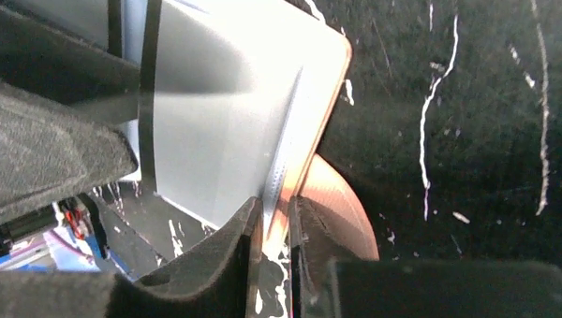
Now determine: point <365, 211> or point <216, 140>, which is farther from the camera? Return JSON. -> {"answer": "point <216, 140>"}
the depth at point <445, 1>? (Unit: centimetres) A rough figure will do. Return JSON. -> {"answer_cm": 9}
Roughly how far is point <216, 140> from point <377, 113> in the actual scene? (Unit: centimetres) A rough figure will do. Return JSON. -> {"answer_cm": 7}
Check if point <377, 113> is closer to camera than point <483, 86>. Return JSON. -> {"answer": false}
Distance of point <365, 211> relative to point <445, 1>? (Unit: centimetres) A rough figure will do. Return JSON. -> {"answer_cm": 7}
